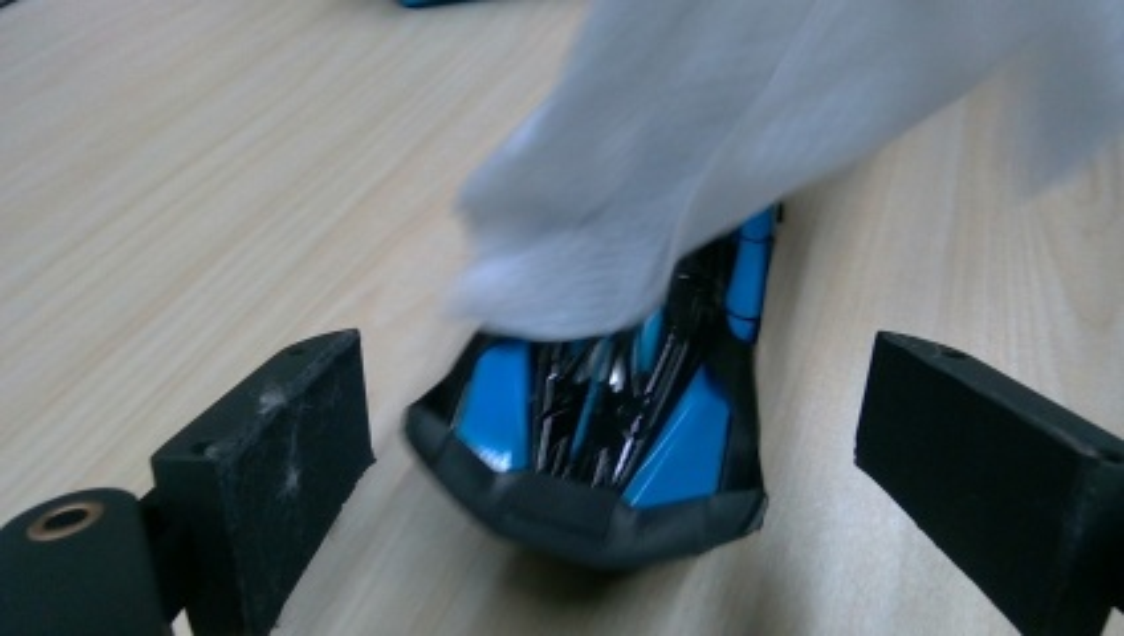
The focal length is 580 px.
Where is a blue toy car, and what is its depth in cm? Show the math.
Location: (603, 430)
Endpoints: (598, 337), (692, 554)
Span in the image = √((692 - 598)² + (554 - 337)²) = 236 px
Real span ≈ 4.7 cm
Depth = focal length × real span / span in the image = 580 × 4.7 / 236 = 11.6 cm
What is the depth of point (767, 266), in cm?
14.7
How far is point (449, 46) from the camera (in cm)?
26.5
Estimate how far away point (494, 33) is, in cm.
27.0
